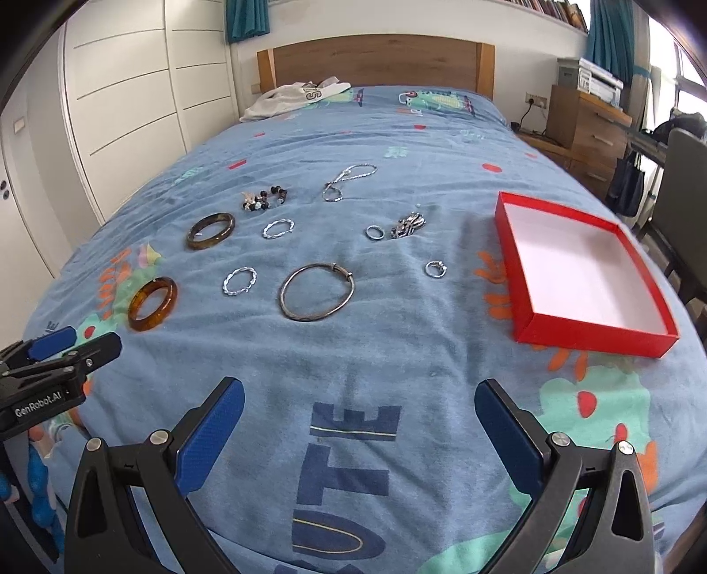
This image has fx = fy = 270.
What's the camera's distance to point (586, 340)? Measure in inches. About 6.6 in from the camera.
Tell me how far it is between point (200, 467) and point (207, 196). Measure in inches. It's about 19.0 in.
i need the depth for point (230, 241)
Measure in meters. Its depth is about 0.312 m.
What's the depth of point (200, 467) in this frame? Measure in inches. 2.5 in or so.
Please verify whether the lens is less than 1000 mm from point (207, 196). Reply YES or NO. YES
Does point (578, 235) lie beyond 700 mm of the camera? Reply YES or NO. NO
